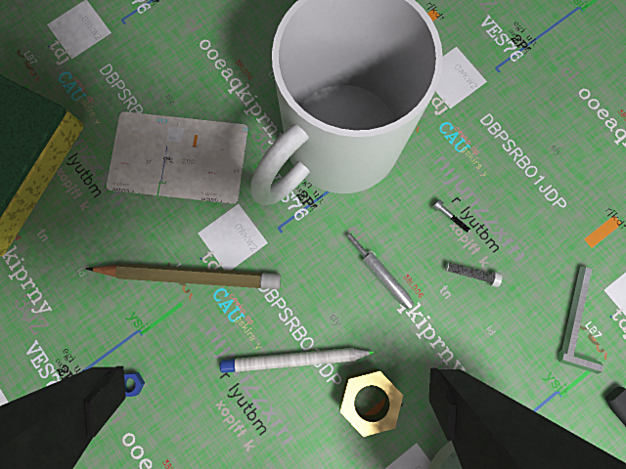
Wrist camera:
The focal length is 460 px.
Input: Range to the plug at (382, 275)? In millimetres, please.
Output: About 283mm.
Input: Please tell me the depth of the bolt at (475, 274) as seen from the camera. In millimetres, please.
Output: About 284mm.
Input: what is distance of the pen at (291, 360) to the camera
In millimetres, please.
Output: About 276mm.
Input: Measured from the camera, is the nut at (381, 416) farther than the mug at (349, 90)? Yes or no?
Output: No.
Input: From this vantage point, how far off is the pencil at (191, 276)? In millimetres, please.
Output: About 282mm.
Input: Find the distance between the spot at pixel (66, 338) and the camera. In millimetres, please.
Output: About 286mm.
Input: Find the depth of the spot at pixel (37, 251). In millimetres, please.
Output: About 294mm.
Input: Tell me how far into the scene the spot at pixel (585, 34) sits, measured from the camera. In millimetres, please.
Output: About 317mm.
